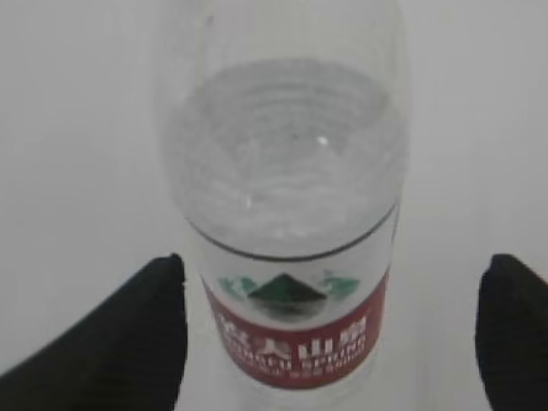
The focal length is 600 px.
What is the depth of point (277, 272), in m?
0.152
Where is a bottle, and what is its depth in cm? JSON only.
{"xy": [284, 77], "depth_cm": 37.3}
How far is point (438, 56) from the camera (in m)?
0.387
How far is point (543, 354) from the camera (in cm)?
9.0
